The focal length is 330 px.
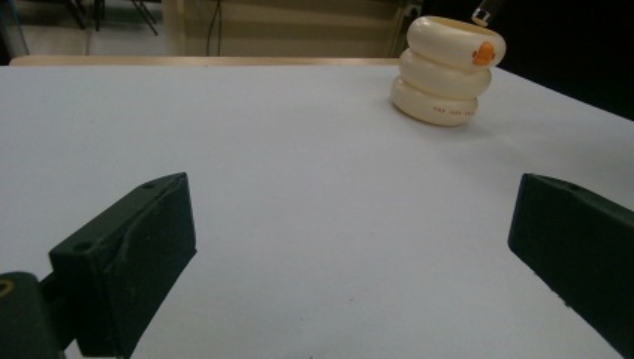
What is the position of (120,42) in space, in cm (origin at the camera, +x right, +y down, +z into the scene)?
(-148.5, -103.5, 242.9)

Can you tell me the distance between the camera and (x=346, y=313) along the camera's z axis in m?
0.162

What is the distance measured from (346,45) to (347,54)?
0.052 m

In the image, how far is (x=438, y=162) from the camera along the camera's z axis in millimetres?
302

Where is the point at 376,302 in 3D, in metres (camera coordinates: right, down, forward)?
(0.031, 0.064, 0.169)

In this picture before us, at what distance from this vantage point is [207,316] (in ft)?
0.489

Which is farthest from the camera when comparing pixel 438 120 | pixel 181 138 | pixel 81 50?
pixel 81 50

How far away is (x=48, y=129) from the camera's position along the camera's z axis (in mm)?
239

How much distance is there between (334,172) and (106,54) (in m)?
2.585

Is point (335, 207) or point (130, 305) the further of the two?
point (335, 207)

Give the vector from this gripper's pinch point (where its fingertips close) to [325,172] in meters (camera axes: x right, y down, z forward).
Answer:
(-0.003, -0.008, 0.146)

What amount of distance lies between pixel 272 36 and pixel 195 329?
1.645 meters

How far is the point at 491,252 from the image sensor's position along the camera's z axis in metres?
0.215

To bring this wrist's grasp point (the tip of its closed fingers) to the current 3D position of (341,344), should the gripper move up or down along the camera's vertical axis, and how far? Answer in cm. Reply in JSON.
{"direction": "down", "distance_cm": 7.4}

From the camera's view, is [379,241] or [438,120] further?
[438,120]

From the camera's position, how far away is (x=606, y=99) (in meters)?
0.610

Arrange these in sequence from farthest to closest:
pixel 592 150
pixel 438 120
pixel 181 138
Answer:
1. pixel 592 150
2. pixel 438 120
3. pixel 181 138

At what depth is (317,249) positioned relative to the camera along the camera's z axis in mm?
193

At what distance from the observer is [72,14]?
265.4 centimetres

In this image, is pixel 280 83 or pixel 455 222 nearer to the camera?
pixel 455 222

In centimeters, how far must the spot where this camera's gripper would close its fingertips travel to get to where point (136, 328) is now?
7.1

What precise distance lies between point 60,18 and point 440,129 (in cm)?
351.3

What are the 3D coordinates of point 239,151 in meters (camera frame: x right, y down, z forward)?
(-0.062, -0.022, 0.260)

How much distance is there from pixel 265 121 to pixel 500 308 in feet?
0.771

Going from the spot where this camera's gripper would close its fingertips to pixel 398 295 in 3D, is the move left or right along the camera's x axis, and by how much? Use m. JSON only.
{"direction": "right", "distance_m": 0.034}

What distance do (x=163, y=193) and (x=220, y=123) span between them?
226mm

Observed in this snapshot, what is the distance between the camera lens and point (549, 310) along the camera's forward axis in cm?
18.4
